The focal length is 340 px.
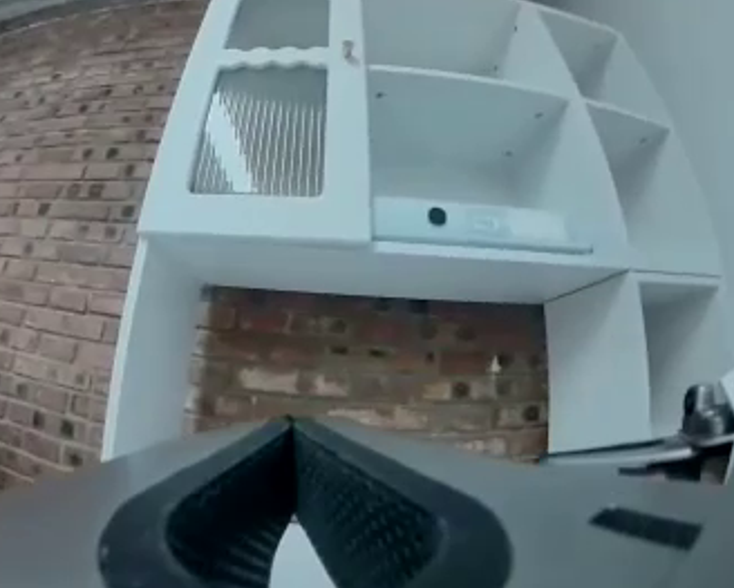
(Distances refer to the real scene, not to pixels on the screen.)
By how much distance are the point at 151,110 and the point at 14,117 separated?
0.603 m

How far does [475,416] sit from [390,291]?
0.344 meters

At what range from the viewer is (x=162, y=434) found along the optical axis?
0.465m

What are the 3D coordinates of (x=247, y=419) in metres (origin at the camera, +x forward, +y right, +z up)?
(0.652, -0.234, -0.262)

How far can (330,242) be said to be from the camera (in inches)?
16.04

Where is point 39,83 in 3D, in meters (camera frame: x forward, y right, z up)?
(0.716, -1.161, 0.749)

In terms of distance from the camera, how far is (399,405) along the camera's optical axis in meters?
0.710

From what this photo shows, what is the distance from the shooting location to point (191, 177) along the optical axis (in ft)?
1.305

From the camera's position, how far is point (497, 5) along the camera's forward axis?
63.0 cm

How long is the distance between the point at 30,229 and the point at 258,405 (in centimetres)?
79.6

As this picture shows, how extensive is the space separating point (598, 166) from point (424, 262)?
36.7 centimetres

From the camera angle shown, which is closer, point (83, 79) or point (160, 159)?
point (160, 159)

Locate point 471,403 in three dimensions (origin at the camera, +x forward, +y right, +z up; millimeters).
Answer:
(736, 226, -236)

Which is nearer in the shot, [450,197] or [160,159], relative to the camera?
[160,159]

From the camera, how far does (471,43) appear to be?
0.732 m

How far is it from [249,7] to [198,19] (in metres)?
0.653

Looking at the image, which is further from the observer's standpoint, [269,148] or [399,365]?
[399,365]

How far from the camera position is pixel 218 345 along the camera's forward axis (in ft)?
2.194

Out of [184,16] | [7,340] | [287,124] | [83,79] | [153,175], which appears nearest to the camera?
[153,175]

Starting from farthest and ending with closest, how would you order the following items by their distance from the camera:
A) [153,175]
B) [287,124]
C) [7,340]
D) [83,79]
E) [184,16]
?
[184,16], [83,79], [7,340], [287,124], [153,175]

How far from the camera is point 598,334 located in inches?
21.72

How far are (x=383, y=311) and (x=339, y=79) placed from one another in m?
0.470

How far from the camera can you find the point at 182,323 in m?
0.526
